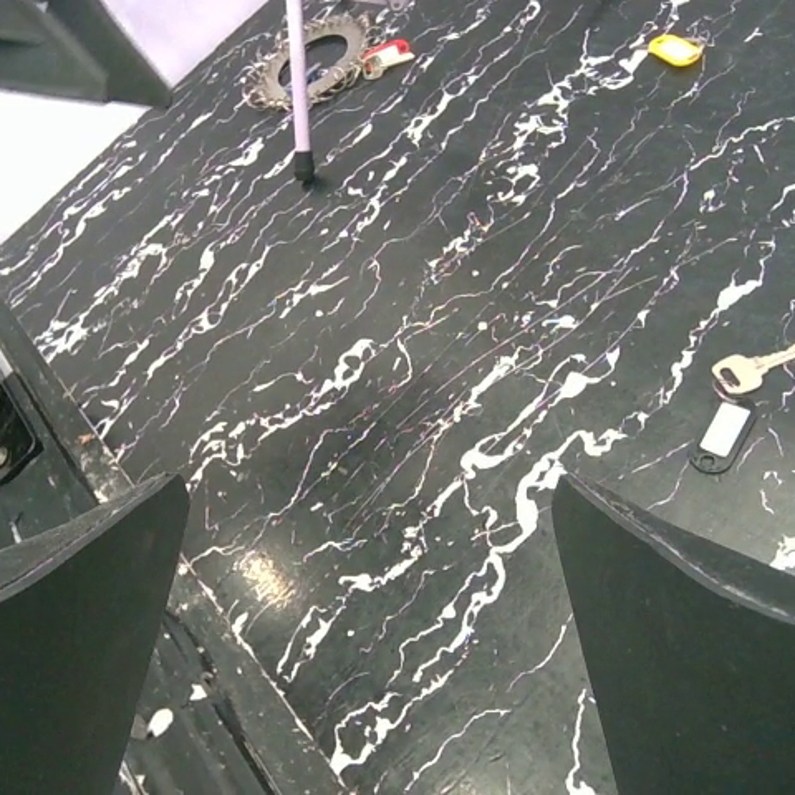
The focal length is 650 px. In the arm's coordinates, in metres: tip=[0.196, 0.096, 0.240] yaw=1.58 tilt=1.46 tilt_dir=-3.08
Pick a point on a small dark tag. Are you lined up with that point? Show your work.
Small dark tag: at (722, 441)
Spot straight below the gripper: (537, 675)
Gap right in the image ≈ 0.115 m
Gap up in the image ≈ 0.108 m
Image right, in the arm's axes = (cos(yaw), sin(yaw)) = (cos(1.58), sin(1.58)) = (-0.009, 1.000)
Image up, in the arm's axes = (-sin(yaw), cos(yaw)) = (-1.000, -0.009)
Move = gap right × image right + gap up × image up = 0.115 × (-0.009, 1.000) + 0.108 × (-1.000, -0.009) = (-0.109, 0.114) m
New position = tip + move = (0.196, 0.096) + (-0.109, 0.114) = (0.087, 0.210) m
Length of the move = √((-0.109)² + 0.114²) = 0.158 m
Lined up (within 0.02 m)? 0.158 ≥ 0.02, so no
